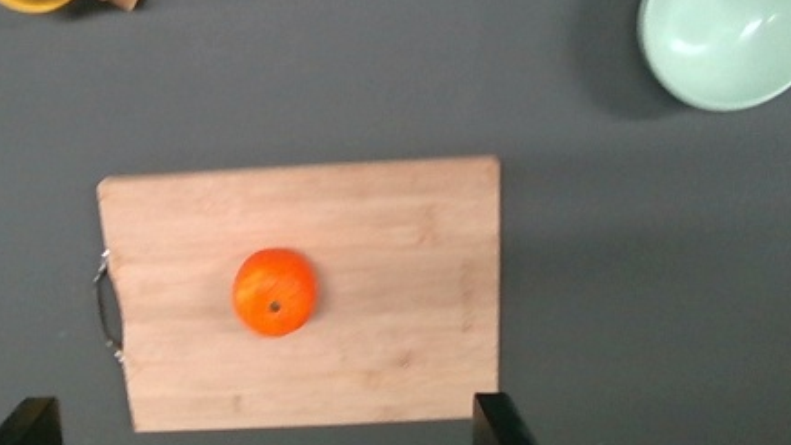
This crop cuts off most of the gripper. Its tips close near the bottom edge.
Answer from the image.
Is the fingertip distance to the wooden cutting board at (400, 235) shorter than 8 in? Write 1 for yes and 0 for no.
0
